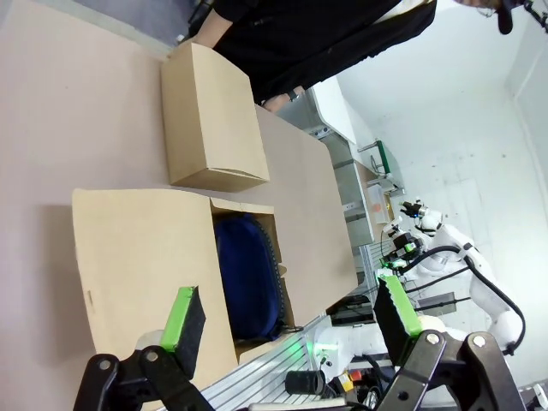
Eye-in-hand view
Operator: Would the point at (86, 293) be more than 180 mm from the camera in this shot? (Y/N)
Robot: Y.
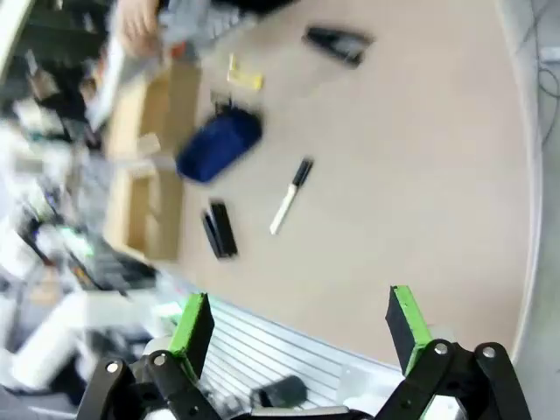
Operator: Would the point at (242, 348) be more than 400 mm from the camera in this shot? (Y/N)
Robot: Y.
